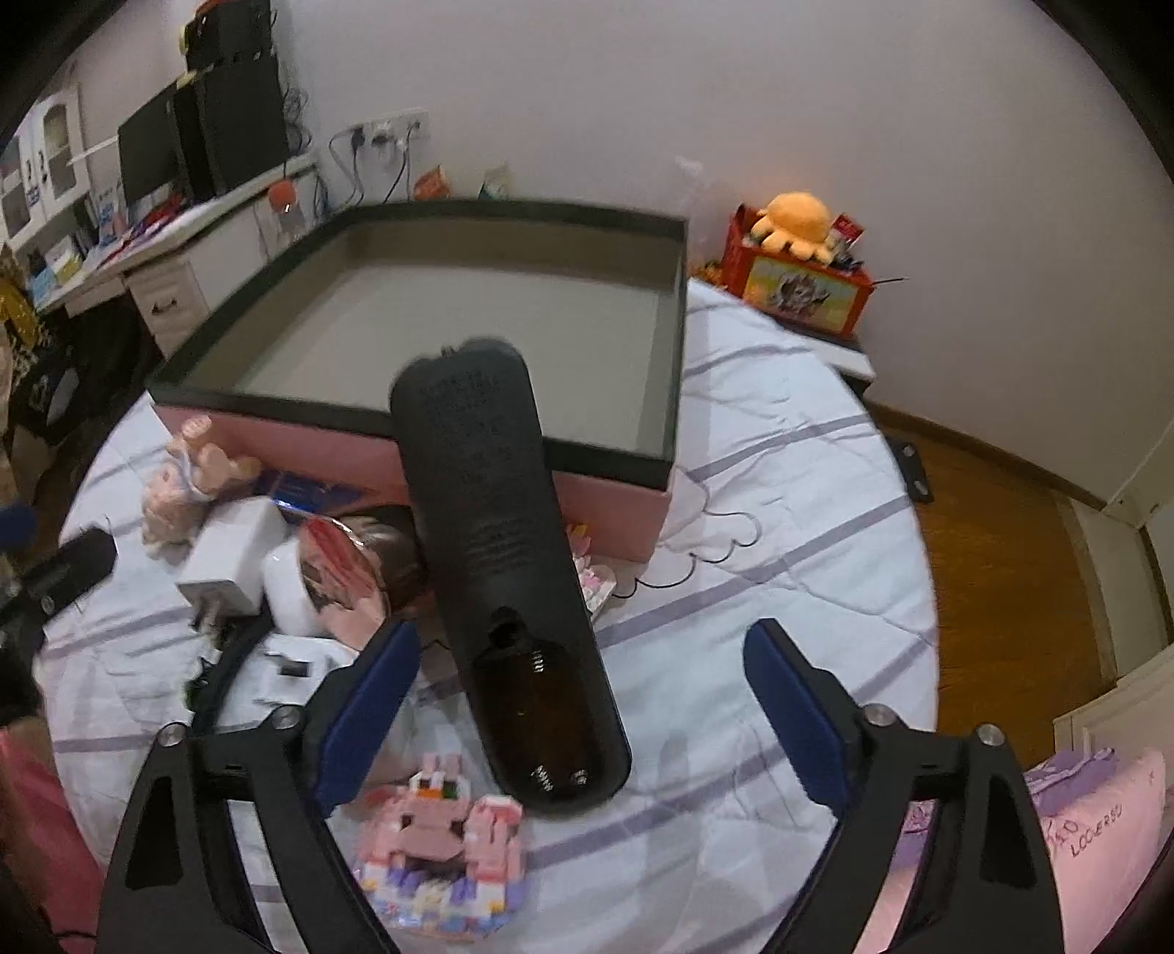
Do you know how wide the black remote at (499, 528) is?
4.2 centimetres.
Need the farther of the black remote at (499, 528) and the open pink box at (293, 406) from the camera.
The open pink box.
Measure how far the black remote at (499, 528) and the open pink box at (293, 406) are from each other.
10.4 centimetres.
